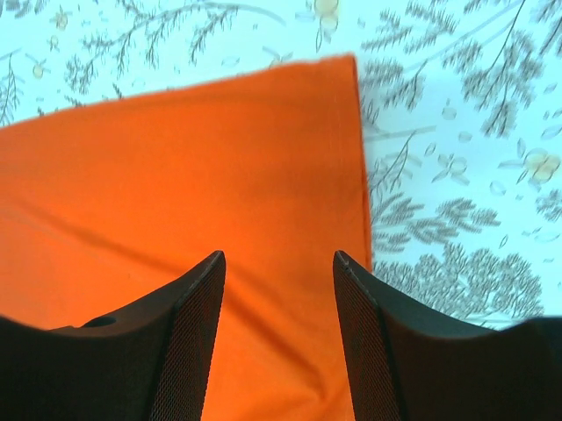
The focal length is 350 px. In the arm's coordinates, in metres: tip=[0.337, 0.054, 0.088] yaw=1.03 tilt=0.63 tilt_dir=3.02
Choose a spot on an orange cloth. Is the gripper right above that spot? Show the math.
Orange cloth: pixel (121, 192)
Spot straight below the gripper: (313, 210)
Error right in the image ≈ -0.142 m
Error up in the image ≈ 0.002 m
Image right, in the arm's axes = (cos(yaw), sin(yaw)) = (cos(1.03), sin(1.03)) = (0.515, 0.857)
Image up, in the arm's axes = (-sin(yaw), cos(yaw)) = (-0.857, 0.515)
Move = error right × image right + error up × image up = -0.142 × (0.515, 0.857) + 0.002 × (-0.857, 0.515) = (-0.075, -0.121) m
Target = tip + move = (0.337, 0.054) + (-0.075, -0.121) = (0.262, -0.067) m
Distance to move = √((-0.075)² + (-0.121)²) = 0.142 m
Lined up (within 0.02 m)? 0.142 ≥ 0.02, so no
